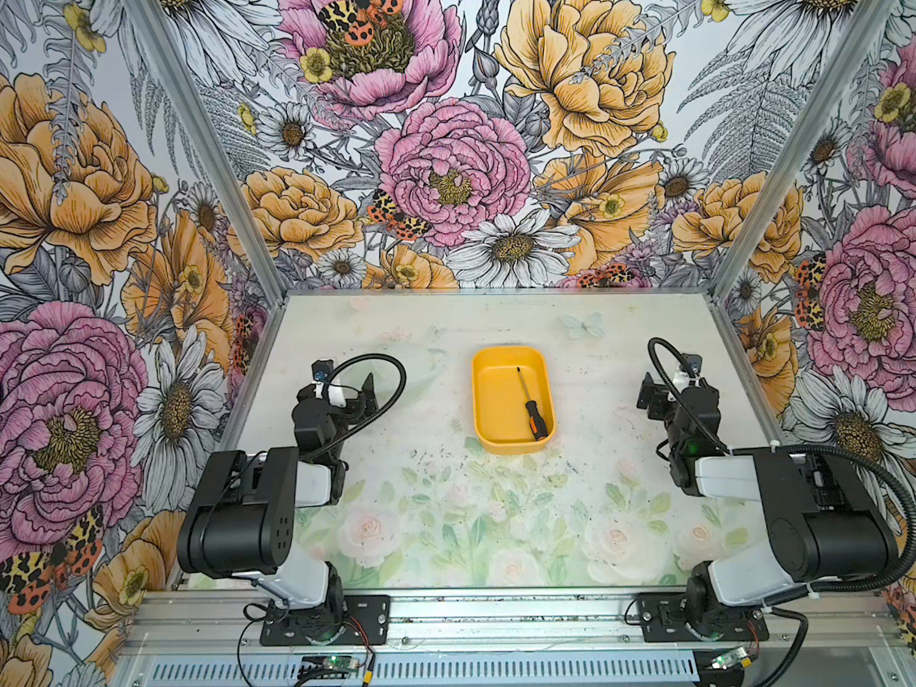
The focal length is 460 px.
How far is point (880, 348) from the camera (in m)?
0.782
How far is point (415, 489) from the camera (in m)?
0.901
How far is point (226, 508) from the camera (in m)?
0.474
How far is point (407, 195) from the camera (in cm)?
105.5
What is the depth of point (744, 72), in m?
0.867
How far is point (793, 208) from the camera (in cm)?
99.6
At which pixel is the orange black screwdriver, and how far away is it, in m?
(539, 432), 0.949 m
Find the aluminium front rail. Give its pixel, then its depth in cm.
(418, 620), 76.6 cm
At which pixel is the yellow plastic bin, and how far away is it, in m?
(501, 420), 0.984 m
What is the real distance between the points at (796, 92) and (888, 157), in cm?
22.6
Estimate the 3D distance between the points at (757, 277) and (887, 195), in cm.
37.1
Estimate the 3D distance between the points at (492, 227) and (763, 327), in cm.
68.7
